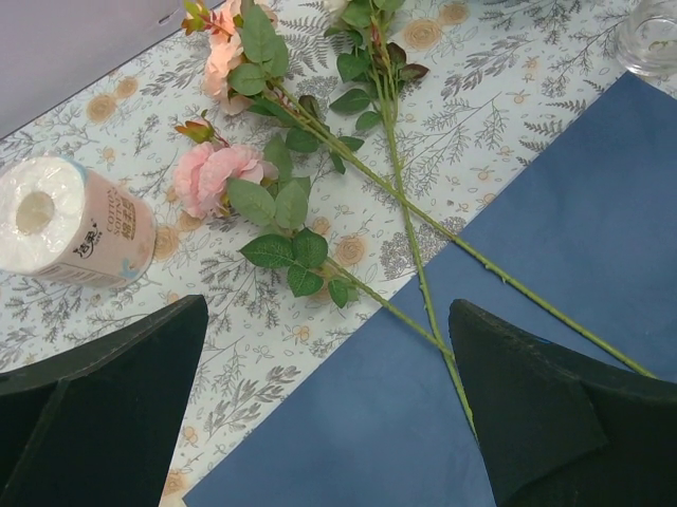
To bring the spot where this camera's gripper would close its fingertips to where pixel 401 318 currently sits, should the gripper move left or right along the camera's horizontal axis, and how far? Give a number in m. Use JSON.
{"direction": "right", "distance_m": 0.064}

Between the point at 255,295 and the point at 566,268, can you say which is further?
the point at 255,295

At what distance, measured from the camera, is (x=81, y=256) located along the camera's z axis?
1.169ft

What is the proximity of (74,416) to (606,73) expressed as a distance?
49.6cm

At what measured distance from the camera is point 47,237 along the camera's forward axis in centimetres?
34.5

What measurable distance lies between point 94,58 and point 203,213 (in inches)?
11.05

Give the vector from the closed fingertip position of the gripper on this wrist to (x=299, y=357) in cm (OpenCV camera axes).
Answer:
(-2.7, 7.6, 24.1)

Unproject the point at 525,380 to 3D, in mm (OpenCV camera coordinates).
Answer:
(44, 28, 92)

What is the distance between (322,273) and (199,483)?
224mm

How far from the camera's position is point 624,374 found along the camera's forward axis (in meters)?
0.082

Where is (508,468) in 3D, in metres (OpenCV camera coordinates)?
(0.044, 0.052, 0.100)

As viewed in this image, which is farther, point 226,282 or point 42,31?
point 42,31

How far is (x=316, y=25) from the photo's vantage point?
1.546ft

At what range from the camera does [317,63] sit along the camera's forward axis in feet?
1.507

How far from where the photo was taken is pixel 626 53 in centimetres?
39.1

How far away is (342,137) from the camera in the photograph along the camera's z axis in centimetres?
42.9

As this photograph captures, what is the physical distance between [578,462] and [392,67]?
0.422 meters

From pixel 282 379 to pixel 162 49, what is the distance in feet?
1.386

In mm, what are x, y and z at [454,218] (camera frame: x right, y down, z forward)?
(118, -37, 393)

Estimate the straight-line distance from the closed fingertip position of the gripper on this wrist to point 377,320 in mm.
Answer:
241

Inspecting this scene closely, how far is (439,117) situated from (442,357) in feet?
0.775

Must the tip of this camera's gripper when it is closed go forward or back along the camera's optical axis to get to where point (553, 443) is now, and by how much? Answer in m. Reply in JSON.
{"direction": "back", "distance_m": 0.069}

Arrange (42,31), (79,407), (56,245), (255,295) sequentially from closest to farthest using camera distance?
(79,407) → (56,245) → (255,295) → (42,31)

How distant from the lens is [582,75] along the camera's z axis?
1.316 feet

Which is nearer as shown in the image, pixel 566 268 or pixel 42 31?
pixel 566 268

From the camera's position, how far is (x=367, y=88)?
0.437 metres

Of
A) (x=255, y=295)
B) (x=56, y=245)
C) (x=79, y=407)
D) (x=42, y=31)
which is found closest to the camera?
(x=79, y=407)
